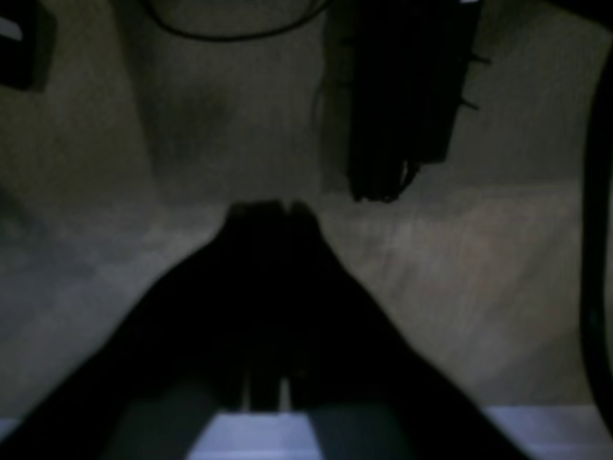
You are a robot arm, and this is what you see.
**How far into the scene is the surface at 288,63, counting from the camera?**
25.3 inches.

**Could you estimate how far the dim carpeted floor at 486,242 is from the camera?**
34.8 inches.

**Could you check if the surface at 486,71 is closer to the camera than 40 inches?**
Yes.

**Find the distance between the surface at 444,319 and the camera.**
39.1 inches.

